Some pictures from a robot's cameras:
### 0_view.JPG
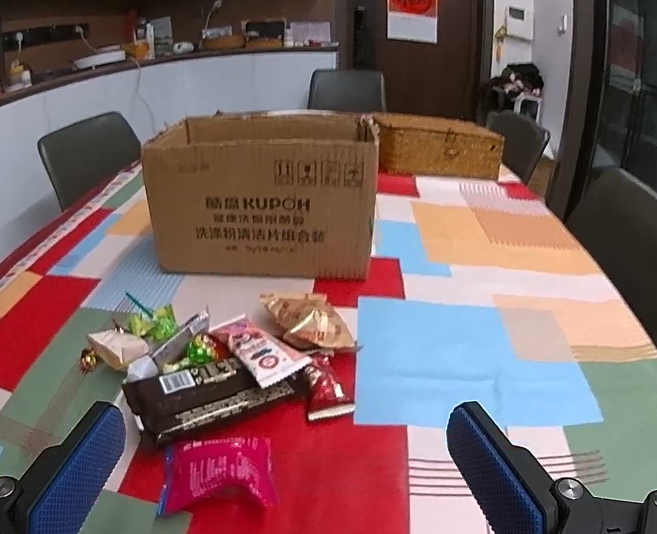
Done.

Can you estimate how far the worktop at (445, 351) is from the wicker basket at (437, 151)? 49.4 centimeters.
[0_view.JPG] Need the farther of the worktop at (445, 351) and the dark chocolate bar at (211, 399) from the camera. The worktop.
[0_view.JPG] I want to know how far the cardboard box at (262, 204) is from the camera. 37.1 centimeters.
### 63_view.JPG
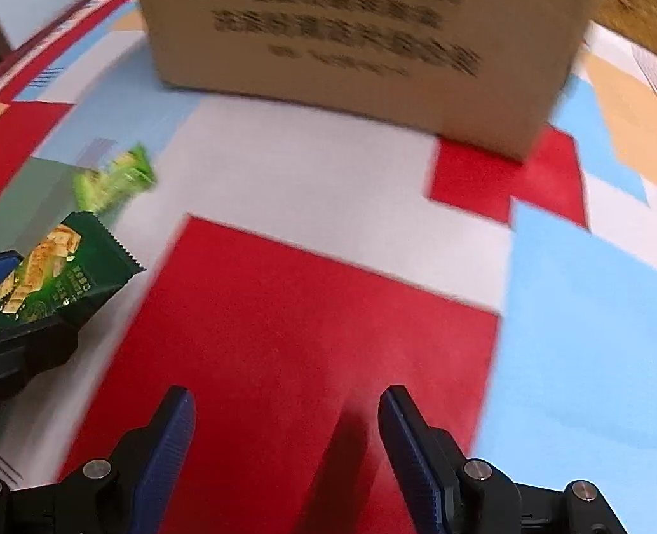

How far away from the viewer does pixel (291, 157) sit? 19.5 centimeters.
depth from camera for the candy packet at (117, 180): 17.3 centimeters.
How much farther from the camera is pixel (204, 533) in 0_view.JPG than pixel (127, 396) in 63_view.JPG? 5.0 centimeters.
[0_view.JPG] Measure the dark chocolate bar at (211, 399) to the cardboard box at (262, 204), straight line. 19.4 centimeters.
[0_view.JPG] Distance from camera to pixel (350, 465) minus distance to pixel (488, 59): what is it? -187.0 centimeters.
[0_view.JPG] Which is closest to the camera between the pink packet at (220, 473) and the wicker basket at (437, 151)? The pink packet.
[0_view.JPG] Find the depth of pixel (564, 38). 156.1 centimeters.
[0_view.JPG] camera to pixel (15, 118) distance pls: 84.6 centimeters.
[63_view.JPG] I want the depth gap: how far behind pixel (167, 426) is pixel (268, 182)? 10.0 centimeters.
